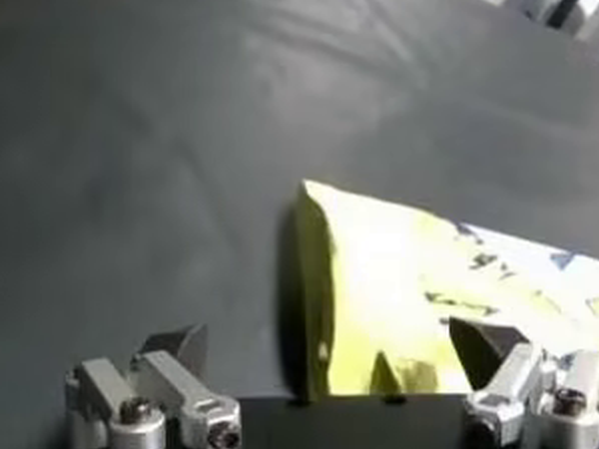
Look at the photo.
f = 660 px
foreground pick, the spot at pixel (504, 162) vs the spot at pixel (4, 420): spot at pixel (4, 420)
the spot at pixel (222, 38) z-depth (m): 0.388
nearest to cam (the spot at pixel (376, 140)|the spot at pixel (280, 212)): spot at pixel (280, 212)
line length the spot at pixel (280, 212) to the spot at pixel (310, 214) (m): 0.014
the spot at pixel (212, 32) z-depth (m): 0.387
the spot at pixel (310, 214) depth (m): 0.301
